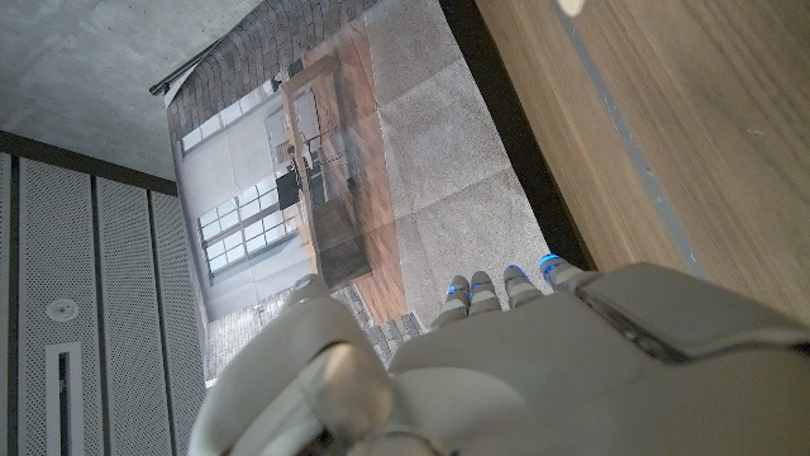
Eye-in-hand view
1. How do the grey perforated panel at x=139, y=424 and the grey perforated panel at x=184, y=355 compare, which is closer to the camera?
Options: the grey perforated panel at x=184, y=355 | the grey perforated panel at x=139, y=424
the grey perforated panel at x=139, y=424
